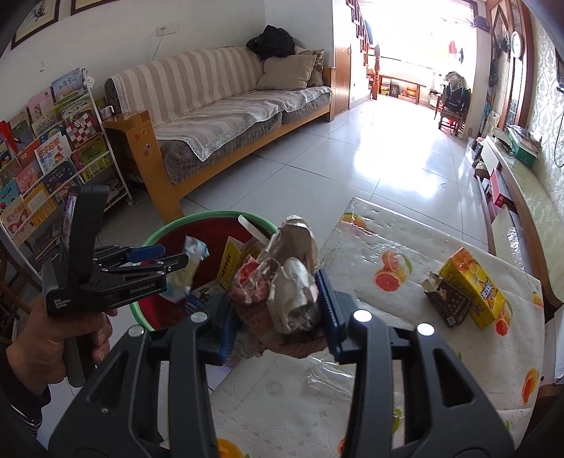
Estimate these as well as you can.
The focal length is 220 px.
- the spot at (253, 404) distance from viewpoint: 18 centimeters.
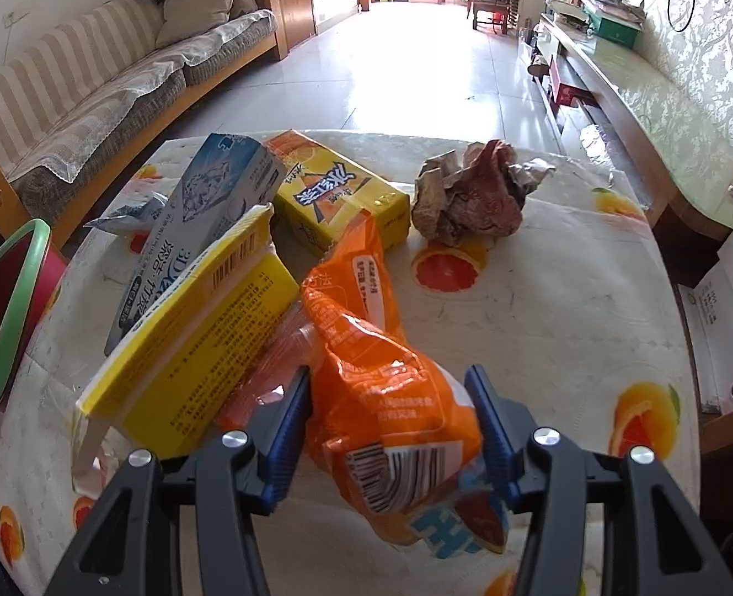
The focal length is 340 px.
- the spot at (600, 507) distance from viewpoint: 11 centimeters.
